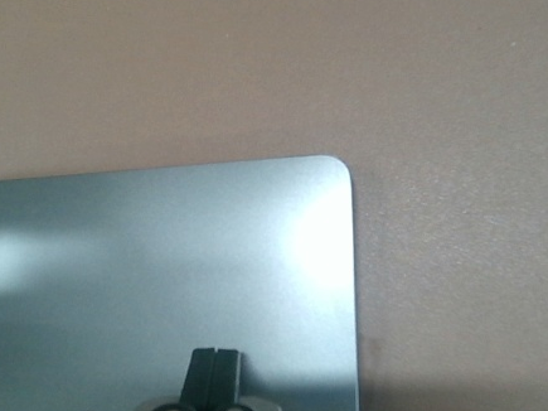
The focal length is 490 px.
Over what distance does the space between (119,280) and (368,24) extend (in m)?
0.140

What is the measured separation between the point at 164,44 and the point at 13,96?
0.267ft

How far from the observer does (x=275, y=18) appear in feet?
0.673

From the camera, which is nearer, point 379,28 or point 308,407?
point 308,407

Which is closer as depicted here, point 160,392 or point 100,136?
point 160,392

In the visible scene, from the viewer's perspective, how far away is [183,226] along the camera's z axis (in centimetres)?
18.3

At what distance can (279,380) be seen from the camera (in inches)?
6.41

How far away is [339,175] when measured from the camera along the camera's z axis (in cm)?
17.2

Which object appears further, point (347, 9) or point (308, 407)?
point (347, 9)

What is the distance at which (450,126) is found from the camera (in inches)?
6.97

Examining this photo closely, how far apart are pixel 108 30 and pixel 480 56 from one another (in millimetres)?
162

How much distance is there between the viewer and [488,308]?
0.160 m

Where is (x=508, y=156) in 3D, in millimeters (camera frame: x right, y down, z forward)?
(80, -17, 170)

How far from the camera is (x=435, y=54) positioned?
0.185 meters

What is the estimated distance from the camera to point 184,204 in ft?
0.605

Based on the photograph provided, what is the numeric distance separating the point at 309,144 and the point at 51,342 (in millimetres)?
126

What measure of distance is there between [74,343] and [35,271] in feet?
0.115

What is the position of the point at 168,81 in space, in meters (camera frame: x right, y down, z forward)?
(-0.046, -0.054, 0.211)

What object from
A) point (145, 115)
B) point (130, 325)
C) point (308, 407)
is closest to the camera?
point (308, 407)

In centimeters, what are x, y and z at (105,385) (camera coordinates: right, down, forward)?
(-6.2, 6.6, 17.7)

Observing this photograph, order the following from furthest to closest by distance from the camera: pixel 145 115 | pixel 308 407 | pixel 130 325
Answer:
pixel 145 115 → pixel 130 325 → pixel 308 407

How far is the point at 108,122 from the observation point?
213 millimetres
